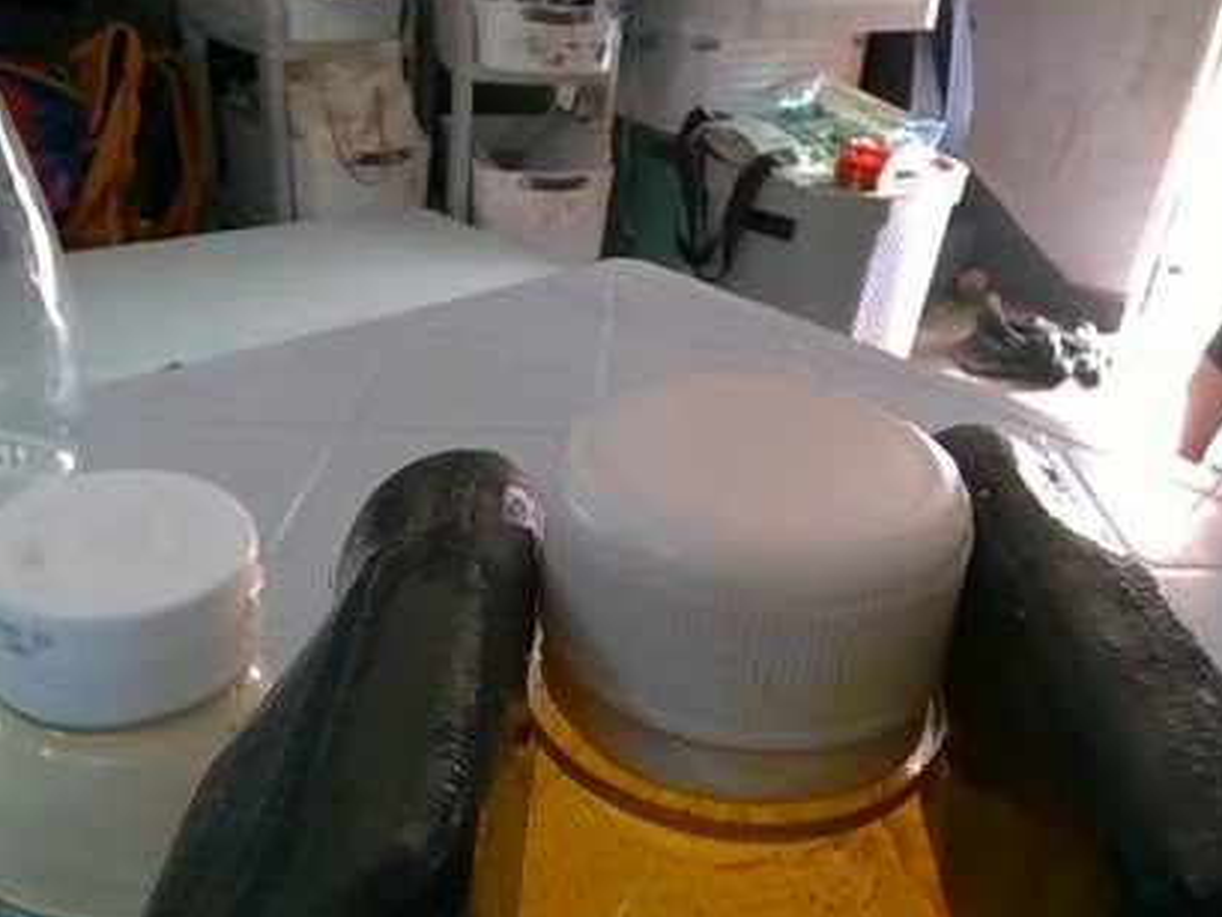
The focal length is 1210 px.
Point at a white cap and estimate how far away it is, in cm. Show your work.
Pixel: (754, 533)
Edges: (543, 547), (951, 626)
Apparent size = √((951 − 543)² + (626 − 547)²) = 416 px
True size ≈ 2.6 cm
Depth = focal length × true size ÷ apparent size = 1210 × 2.6 ÷ 416 = 7.6 cm
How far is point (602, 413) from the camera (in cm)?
8.7
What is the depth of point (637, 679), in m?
0.07
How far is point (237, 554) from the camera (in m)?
0.17
